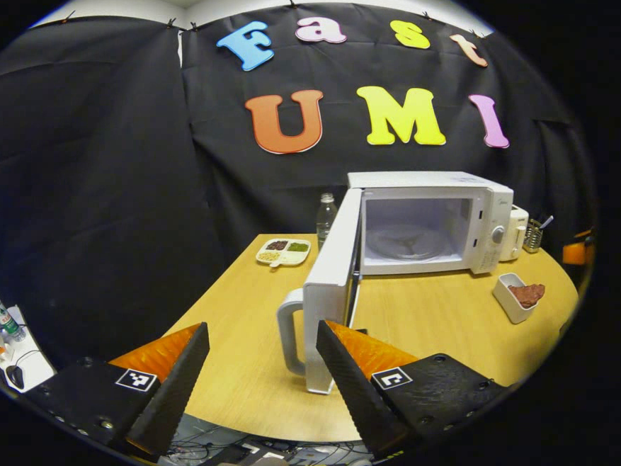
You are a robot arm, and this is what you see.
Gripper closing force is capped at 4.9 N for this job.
quick check: the white microwave at (429,221) or the spot at (403,285) closer to cam? -> spot at (403,285)
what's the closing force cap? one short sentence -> The closing force cap is 4.9 N.
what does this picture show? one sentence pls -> A wide-angle gripper view of a white microwave with its door open on a wooden table, in front of a black curtain with colorful letters.
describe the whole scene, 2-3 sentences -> A two-fingered gripper with orange inserts and black-and-white markers faces a wooden table with an open white microwave on it. A divided dish of food, a clear bottle, a white container with something reddish-brown in it and a metal utensil cup are also on the table. Behind it hangs a black curtain with colorful letters spelling "Fast UMI".
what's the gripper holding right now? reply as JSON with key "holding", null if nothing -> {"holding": null}
camera to the wooden table at (241,380) distance pls
Give it in meters. Leave out the unit. -> 0.263
